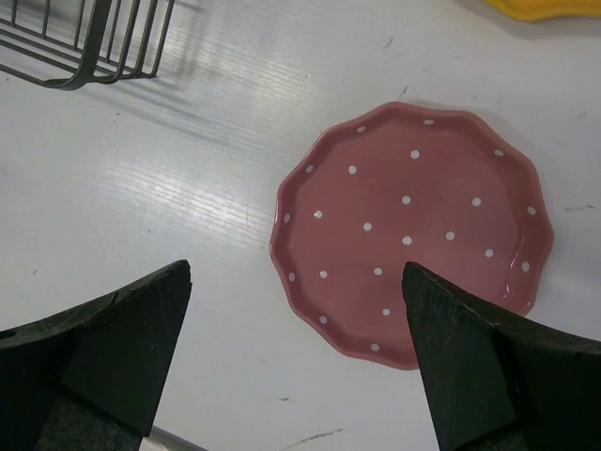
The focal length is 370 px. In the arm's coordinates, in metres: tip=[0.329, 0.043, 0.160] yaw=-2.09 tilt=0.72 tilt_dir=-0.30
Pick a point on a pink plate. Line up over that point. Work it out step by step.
Pink plate: pixel (406, 182)
Spot straight below the gripper: (337, 216)
Gap right in the picture ~ 0.050 m
Gap up in the picture ~ 0.027 m
Picture right, in the arm's axes = (cos(yaw), sin(yaw)) = (cos(-2.09), sin(-2.09)) = (-0.496, -0.868)
Picture up, in the arm's axes = (-sin(yaw), cos(yaw)) = (0.868, -0.496)
Move = gap right * picture right + gap up * picture up = 0.050 * (-0.496, -0.868) + 0.027 * (0.868, -0.496) = (-0.001, -0.057) m
Goal = tip + move = (0.329, 0.043) + (-0.001, -0.057) = (0.328, -0.014) m
Length of the move = sqrt((-0.001)**2 + (-0.057)**2) = 0.057 m
Lined up before the move (within 0.02 m)? 0.057 >= 0.02, so no
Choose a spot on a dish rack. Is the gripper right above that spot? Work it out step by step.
Dish rack: pixel (59, 44)
Spot straight below the gripper: (337, 216)
Gap right in the picture ~ -0.229 m
Gap up in the picture ~ 0.136 m
Picture right, in the arm's axes = (cos(yaw), sin(yaw)) = (cos(-2.09), sin(-2.09)) = (-0.496, -0.868)
Picture up, in the arm's axes = (-sin(yaw), cos(yaw)) = (0.868, -0.496)
Move = gap right * picture right + gap up * picture up = -0.229 * (-0.496, -0.868) + 0.136 * (0.868, -0.496) = (0.232, 0.131) m
Goal = tip + move = (0.329, 0.043) + (0.232, 0.131) = (0.561, 0.174) m
Length of the move = sqrt(0.232**2 + 0.131**2) = 0.266 m
Lined up (within 0.02 m)? 0.266 >= 0.02, so no
